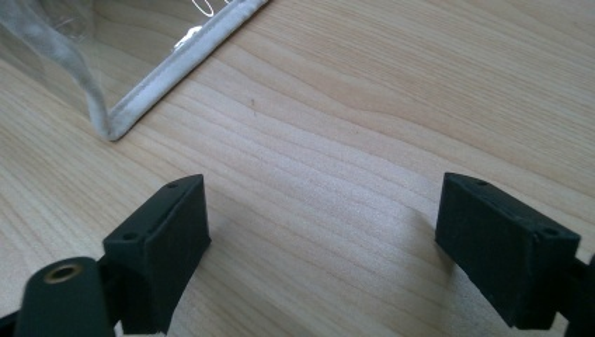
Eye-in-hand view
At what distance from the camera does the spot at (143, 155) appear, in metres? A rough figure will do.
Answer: 0.12 metres
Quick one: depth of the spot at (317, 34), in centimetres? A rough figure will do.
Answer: 15 centimetres
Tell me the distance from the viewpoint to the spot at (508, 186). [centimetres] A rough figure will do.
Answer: 11 centimetres
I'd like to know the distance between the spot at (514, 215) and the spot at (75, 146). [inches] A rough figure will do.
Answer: 6 inches
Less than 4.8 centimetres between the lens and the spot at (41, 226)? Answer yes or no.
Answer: no
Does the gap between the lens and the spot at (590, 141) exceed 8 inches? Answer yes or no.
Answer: no
